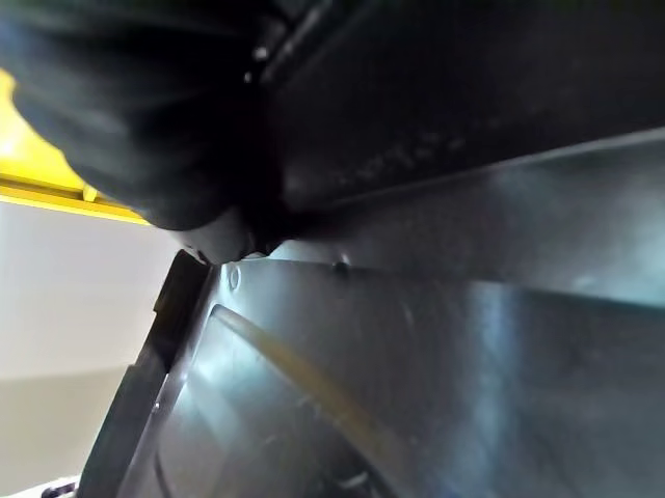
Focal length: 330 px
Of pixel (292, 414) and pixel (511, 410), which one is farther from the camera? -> Probably pixel (292, 414).
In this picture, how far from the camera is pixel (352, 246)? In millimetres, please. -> Approximately 69 millimetres.
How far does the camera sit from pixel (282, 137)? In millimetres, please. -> 81 millimetres from the camera.
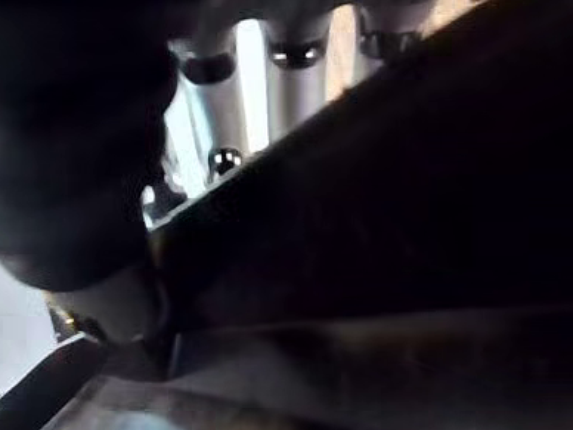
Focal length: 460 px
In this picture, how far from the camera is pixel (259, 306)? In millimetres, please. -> Approximately 99 millimetres.
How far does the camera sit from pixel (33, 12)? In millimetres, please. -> 58 millimetres from the camera.
